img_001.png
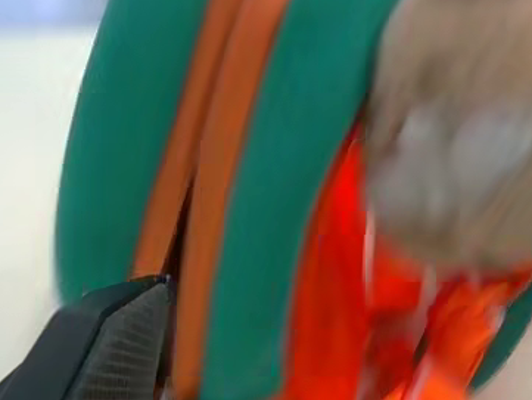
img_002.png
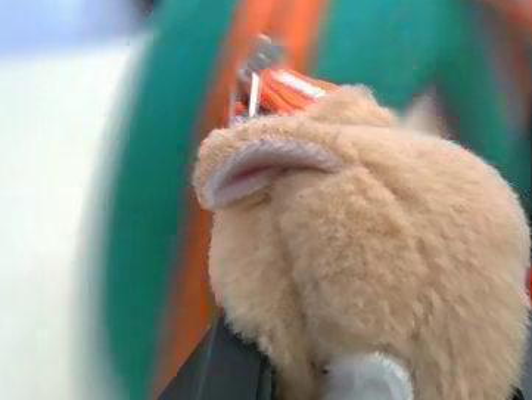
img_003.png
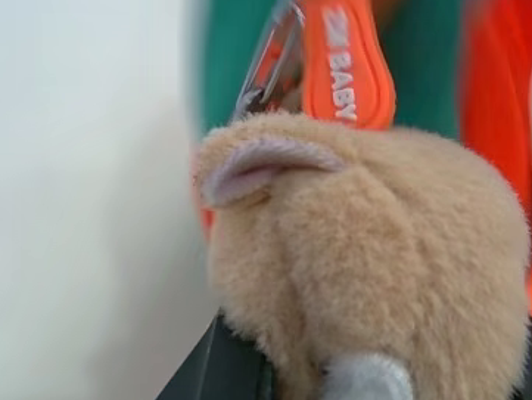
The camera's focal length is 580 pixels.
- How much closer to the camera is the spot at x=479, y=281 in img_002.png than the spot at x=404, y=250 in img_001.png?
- 7 cm
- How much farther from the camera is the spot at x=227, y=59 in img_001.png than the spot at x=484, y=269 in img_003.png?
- 7 cm
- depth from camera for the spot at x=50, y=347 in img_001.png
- about 7 cm
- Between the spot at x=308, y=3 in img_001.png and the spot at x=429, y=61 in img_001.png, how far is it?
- about 3 cm
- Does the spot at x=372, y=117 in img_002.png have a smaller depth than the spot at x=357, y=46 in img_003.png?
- yep
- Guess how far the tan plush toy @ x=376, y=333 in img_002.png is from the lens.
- about 6 cm
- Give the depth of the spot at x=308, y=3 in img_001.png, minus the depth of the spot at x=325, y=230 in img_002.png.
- 6 cm
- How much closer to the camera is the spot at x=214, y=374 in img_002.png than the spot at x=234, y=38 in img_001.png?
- 7 cm
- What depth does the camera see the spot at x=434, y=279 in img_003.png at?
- about 6 cm
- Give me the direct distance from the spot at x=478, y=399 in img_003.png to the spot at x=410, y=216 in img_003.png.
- about 2 cm
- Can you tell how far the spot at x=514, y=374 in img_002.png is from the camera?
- about 6 cm
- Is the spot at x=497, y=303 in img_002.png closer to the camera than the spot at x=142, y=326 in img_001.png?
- yep
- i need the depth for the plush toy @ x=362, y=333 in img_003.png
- about 6 cm
